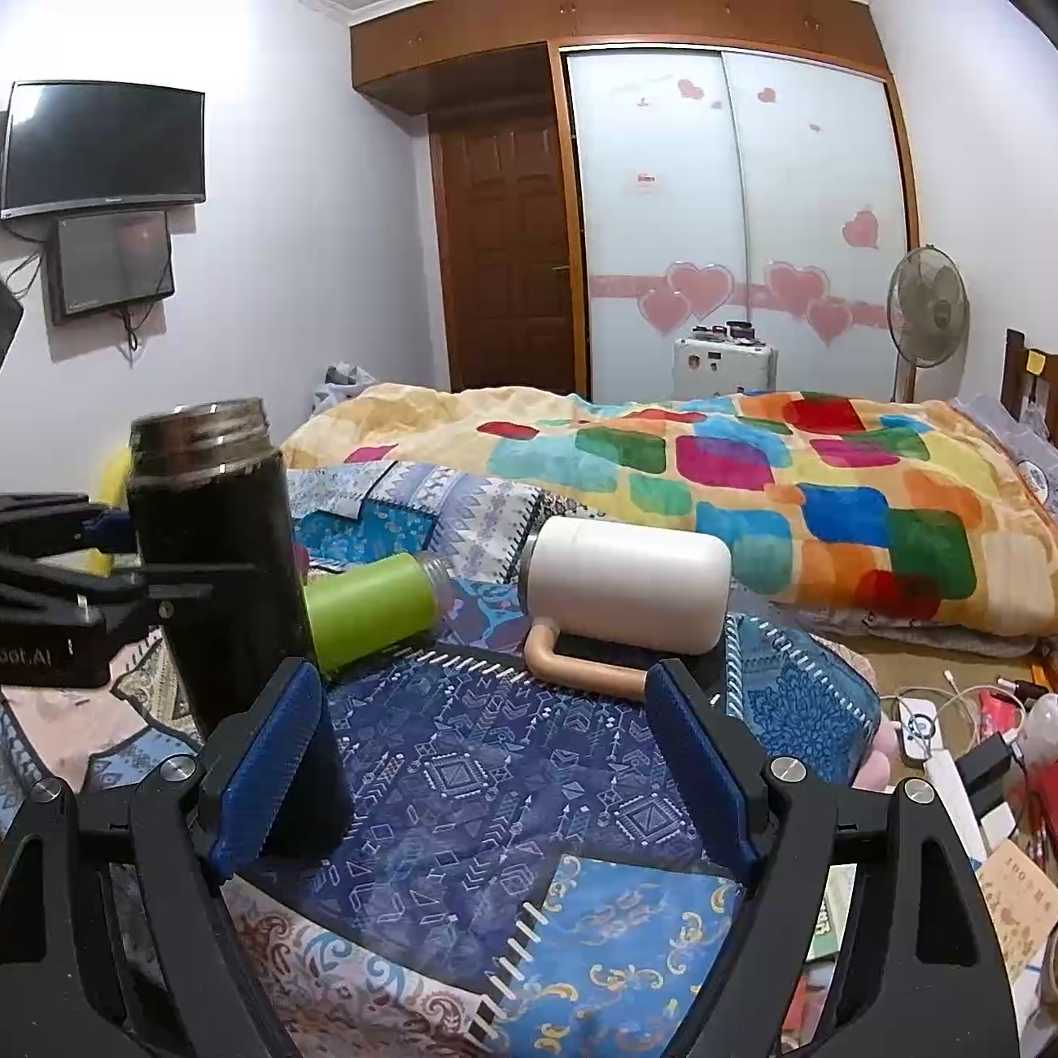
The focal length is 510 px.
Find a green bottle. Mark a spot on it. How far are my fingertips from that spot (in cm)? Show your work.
Where the fingertips would meet: pixel (484, 678), depth ≈ 12.9 cm
Green bottle: pixel (373, 607), depth ≈ 34.2 cm
Ahead = object depth − fingertip depth = 34.2 − 12.9 = 21.3 cm
Right of the fingertips ≈ -7.5 cm
Down from the fingertips ≈ 1.0 cm
Total distance = √(ahead² + right² + down²) = √(21.3² + (-7.5)² + 1.0²) = 22.6 cm
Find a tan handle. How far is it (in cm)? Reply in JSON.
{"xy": [583, 671], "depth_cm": 30.8}
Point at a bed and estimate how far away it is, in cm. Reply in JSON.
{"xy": [739, 481], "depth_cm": 69.0}
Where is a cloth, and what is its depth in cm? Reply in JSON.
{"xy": [478, 782], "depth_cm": 25.2}
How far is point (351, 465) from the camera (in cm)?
78.2
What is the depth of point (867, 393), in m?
1.61
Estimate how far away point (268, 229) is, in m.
1.53
